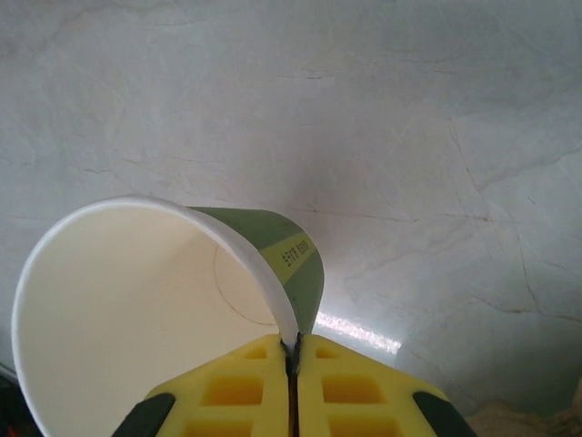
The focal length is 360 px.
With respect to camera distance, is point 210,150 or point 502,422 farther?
point 210,150

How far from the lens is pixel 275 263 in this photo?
10.2 cm

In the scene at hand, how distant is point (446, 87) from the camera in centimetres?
19.0

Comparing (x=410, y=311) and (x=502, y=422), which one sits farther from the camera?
(x=410, y=311)

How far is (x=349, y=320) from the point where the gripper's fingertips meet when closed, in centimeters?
14.5

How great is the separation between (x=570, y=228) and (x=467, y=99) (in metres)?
0.084

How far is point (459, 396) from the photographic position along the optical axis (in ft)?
0.699

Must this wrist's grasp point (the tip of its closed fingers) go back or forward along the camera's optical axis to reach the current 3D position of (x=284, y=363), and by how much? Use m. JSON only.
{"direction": "back", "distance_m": 0.019}

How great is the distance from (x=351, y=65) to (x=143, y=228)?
0.495ft

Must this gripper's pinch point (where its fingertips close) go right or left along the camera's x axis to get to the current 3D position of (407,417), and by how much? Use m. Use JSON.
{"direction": "right", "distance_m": 0.017}

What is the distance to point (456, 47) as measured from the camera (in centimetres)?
18.6

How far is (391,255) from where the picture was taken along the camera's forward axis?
0.214 metres

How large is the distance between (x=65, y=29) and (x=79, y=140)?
0.083 meters

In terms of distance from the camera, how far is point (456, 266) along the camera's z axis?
203 millimetres

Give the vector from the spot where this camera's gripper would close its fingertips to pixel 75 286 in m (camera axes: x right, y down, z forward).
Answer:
(-0.070, -0.013, 0.022)

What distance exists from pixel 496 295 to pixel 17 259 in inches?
15.46

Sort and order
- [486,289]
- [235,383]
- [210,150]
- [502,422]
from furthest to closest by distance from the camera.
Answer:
1. [210,150]
2. [486,289]
3. [502,422]
4. [235,383]

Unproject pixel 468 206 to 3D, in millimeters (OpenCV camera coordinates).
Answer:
(100, -7, 195)

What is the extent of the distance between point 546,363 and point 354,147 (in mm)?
160

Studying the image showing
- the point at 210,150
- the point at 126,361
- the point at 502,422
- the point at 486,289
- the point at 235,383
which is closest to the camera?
the point at 235,383

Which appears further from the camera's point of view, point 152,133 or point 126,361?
point 152,133

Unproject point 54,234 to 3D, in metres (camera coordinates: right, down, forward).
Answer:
(-0.063, 0.004, 0.097)

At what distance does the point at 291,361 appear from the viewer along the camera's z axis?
0.076 m

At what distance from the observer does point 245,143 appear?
0.771 feet

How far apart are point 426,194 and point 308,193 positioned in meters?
0.070

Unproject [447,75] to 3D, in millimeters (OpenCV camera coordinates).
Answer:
(86, -77, 189)

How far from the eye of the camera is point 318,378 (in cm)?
6.9
